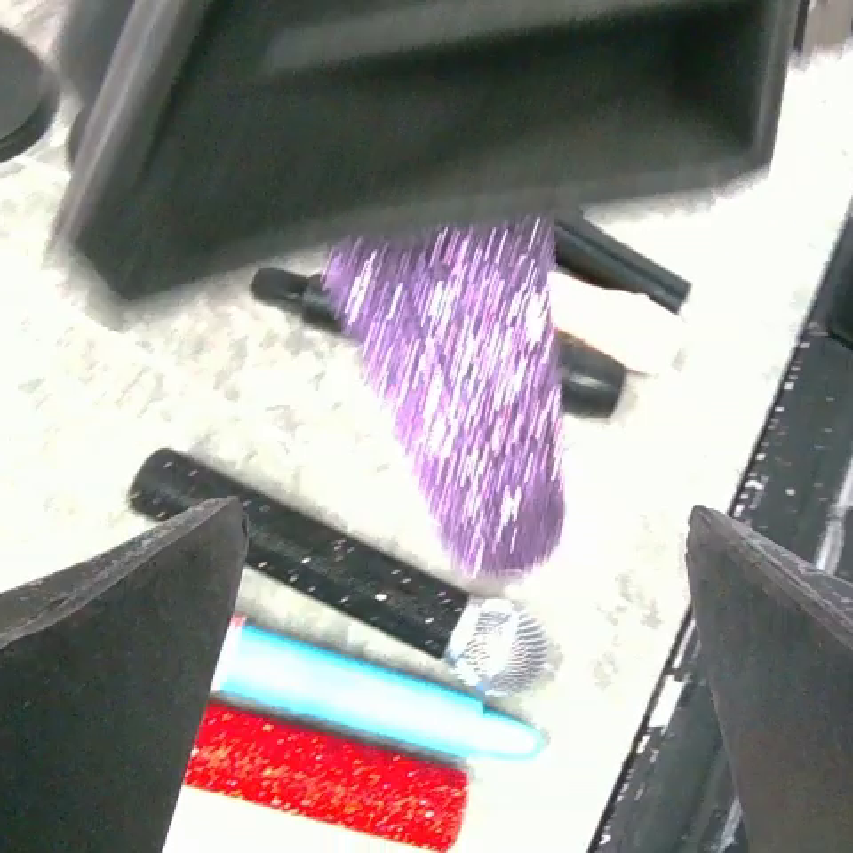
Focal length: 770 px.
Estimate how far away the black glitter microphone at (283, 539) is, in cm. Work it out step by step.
True span ≈ 23.9 cm
Edges: (140, 468), (547, 671)
Apparent span = √((547 − 140)² + (671 − 468)²) = 455 px
Distance from the camera = focal length × true span ÷ apparent span = 770 × 23.9 ÷ 455 = 40.4 cm
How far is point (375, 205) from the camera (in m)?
0.097
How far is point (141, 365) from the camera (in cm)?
45.4
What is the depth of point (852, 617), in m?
0.090
